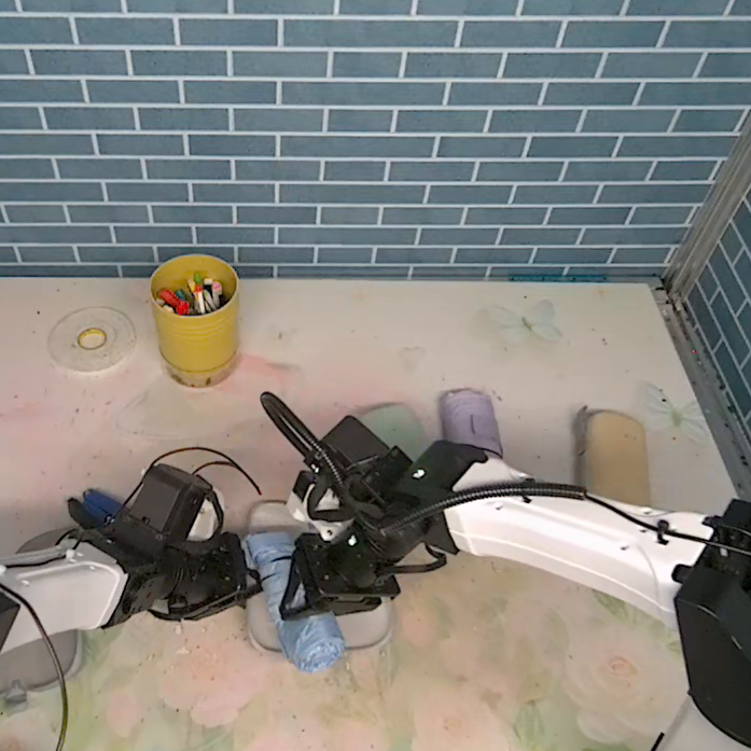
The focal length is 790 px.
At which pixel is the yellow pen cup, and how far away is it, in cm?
(196, 294), 101.2 cm
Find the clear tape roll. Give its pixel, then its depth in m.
(94, 337), 1.158 m
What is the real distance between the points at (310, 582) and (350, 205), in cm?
60.8
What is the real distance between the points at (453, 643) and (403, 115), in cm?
65.5
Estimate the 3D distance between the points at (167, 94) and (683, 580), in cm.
81.4
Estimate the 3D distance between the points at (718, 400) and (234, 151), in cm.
78.9
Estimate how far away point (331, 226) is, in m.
1.193
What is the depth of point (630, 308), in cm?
122.4
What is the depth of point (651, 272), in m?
1.275
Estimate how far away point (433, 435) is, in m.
1.062
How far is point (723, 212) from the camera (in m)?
1.159
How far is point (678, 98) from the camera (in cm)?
103.1
